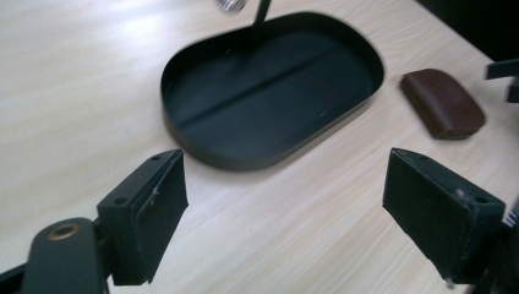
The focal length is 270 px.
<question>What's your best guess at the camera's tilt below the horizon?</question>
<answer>57 degrees.</answer>
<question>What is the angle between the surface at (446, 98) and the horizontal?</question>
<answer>2 degrees.</answer>
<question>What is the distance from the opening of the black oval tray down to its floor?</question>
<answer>0.027 meters.</answer>
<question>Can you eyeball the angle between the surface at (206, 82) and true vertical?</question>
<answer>90 degrees.</answer>
